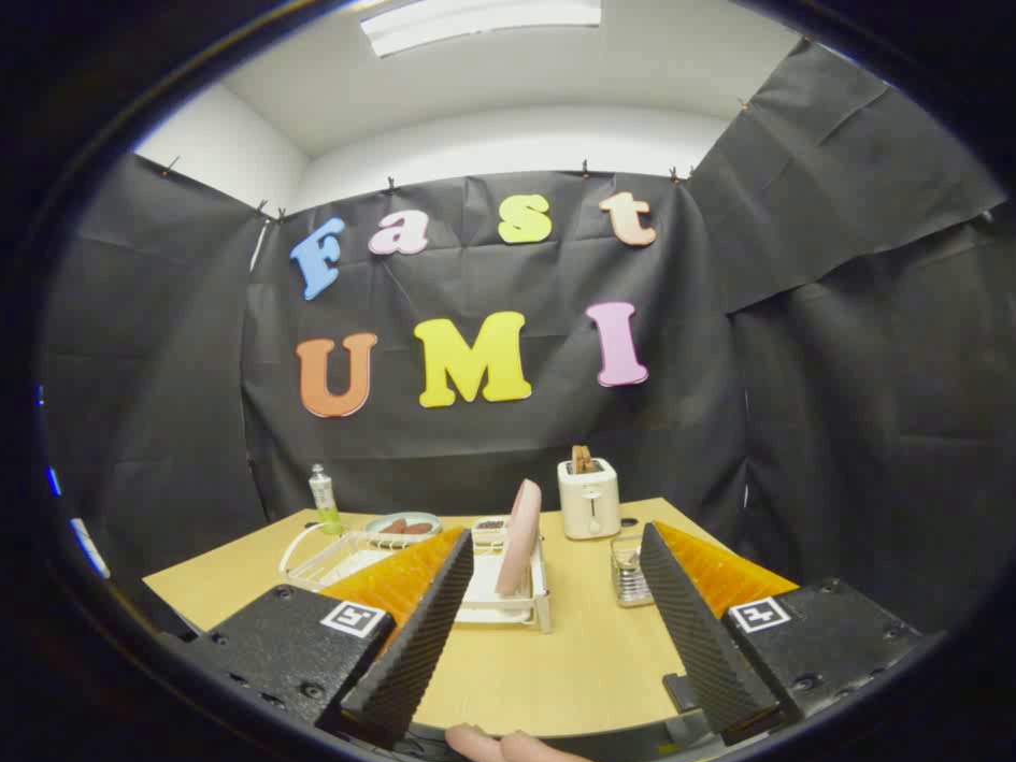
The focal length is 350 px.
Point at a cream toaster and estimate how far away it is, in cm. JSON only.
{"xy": [588, 500], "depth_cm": 69.1}
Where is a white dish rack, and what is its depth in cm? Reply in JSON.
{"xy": [505, 602], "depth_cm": 35.0}
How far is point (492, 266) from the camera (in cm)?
106.4
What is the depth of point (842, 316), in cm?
57.9
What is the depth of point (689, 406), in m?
1.071
